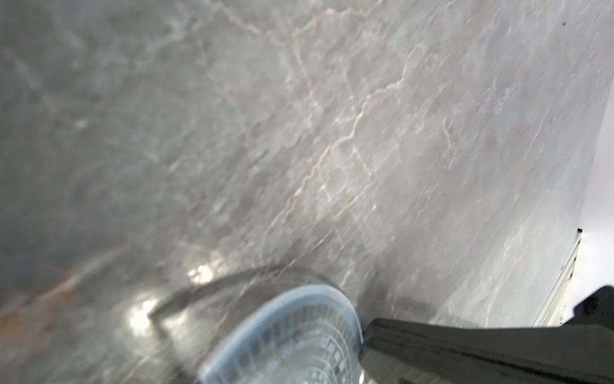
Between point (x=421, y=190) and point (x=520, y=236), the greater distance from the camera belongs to point (x=520, y=236).
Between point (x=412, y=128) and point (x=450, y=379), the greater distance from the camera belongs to point (x=412, y=128).
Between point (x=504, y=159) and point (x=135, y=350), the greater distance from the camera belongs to point (x=504, y=159).
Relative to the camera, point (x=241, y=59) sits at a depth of 76 millimeters.
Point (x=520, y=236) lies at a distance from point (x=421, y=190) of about 171 millimeters.
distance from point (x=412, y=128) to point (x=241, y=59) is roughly 73 millimeters
